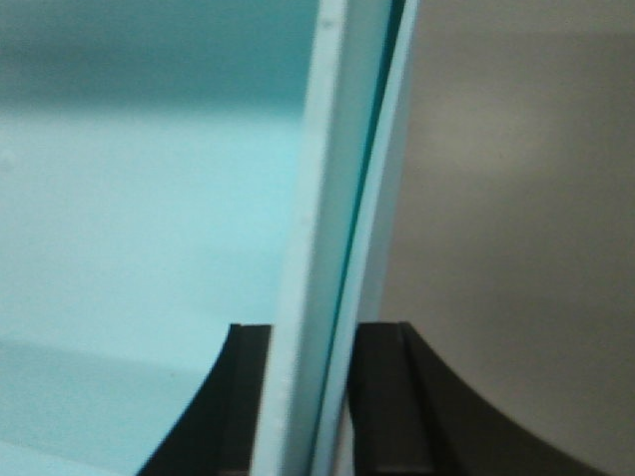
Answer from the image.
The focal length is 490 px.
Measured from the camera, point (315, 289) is 3.5 inches away.
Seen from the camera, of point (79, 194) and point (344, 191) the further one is point (79, 194).
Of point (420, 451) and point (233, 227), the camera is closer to point (420, 451).
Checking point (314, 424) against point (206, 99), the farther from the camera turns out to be point (206, 99).
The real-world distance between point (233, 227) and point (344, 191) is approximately 4.0 inches.
